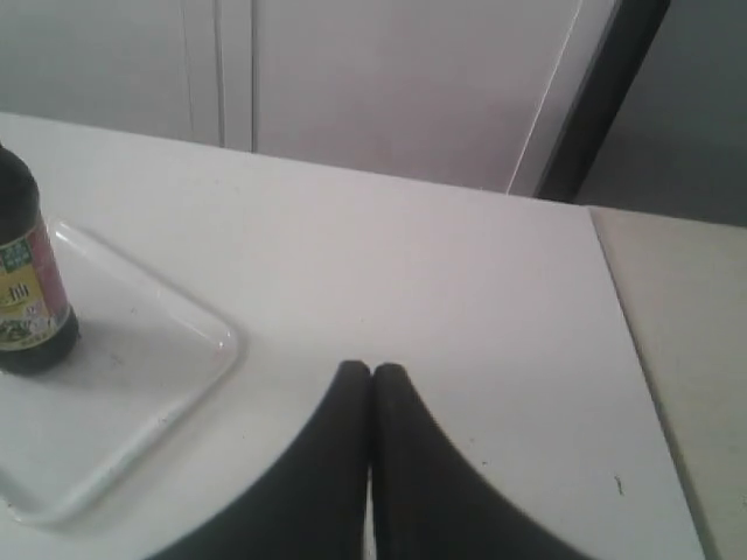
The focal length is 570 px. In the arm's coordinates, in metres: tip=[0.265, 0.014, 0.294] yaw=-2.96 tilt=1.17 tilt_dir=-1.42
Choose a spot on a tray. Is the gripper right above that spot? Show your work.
Tray: pixel (175, 386)
Where the gripper would land: below the picture
Gap right in the picture ~ -0.126 m
Gap up in the picture ~ 0.193 m
Picture right, in the arm's axes = (cos(yaw), sin(yaw)) = (cos(-2.96), sin(-2.96)) = (-0.984, -0.181)
Picture up, in the arm's axes = (-sin(yaw), cos(yaw)) = (0.181, -0.984)
Move = gap right * picture right + gap up * picture up = -0.126 * (-0.984, -0.181) + 0.193 * (0.181, -0.984) = (0.159, -0.167) m
New position = tip + move = (0.265, 0.014) + (0.159, -0.167) = (0.424, -0.153) m
Distance to move = sqrt(0.159**2 + (-0.167)**2) = 0.231 m
Lined up (within 0.02 m)? 0.231 >= 0.02, so no
